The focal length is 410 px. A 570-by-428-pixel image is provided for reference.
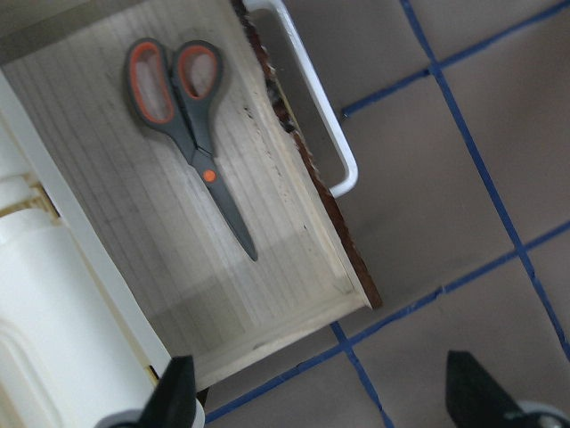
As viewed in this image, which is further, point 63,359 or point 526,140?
point 526,140

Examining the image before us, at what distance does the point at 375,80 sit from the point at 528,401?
1.427 ft

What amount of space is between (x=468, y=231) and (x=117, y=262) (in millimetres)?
387

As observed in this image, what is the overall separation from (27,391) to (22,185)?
115 millimetres

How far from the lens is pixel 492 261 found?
49.6 centimetres

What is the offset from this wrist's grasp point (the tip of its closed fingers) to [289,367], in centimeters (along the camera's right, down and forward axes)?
(-0.8, 12.3, 32.7)

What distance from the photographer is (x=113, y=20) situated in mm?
335

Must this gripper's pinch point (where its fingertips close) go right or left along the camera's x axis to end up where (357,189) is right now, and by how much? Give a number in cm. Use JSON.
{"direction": "right", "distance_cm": 7.0}

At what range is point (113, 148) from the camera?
1.114 feet

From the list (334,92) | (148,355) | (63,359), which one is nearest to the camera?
(63,359)

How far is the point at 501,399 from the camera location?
0.367ft

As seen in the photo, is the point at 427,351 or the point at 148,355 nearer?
the point at 148,355

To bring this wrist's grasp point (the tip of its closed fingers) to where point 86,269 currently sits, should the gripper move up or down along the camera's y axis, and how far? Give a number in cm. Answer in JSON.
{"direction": "up", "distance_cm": 2.6}

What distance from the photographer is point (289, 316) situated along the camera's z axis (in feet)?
1.159

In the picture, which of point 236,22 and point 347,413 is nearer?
point 236,22

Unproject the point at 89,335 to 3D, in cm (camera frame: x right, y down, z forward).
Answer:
(-10.2, 6.3, 21.4)

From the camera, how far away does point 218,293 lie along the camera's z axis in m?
0.352

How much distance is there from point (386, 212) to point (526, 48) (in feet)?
0.831

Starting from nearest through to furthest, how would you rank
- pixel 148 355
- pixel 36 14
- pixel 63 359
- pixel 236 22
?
1. pixel 63 359
2. pixel 148 355
3. pixel 236 22
4. pixel 36 14

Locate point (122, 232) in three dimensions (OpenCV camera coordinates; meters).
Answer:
(-0.136, 0.015, 0.343)

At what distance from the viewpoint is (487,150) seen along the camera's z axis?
48.8 cm

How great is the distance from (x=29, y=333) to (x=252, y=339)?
0.569ft

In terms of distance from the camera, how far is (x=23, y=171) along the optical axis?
23.6 cm

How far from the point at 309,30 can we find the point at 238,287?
298 millimetres

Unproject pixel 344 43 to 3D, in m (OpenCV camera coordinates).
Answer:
(0.065, -0.193, 0.469)

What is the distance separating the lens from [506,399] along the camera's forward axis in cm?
11.2

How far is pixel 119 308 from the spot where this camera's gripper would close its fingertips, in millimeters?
132
